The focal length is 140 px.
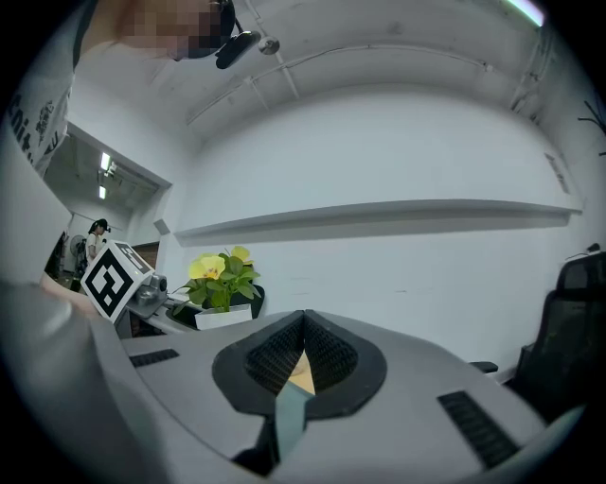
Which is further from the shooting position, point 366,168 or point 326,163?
point 326,163

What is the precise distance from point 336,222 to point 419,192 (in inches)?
22.22

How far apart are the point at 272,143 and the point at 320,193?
0.826 metres

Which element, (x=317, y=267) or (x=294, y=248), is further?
(x=294, y=248)

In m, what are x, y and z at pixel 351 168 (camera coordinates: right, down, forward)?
(0.322, -0.481, 0.868)

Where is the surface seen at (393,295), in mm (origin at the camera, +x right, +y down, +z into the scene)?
(540, 329, 747)

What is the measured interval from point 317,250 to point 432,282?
0.767 metres

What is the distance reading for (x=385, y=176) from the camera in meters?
0.779

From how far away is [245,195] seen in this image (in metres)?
1.127

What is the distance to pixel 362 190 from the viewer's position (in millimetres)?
809

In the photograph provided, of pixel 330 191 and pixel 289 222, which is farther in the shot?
pixel 289 222

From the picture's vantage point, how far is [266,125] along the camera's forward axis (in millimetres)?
1361

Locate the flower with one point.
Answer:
[224,281]

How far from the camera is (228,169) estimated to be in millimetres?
1339

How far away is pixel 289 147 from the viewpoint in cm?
111.2

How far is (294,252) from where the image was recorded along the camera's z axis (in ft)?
3.331

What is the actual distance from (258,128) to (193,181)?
1.119 metres

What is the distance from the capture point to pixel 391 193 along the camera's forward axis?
745 mm
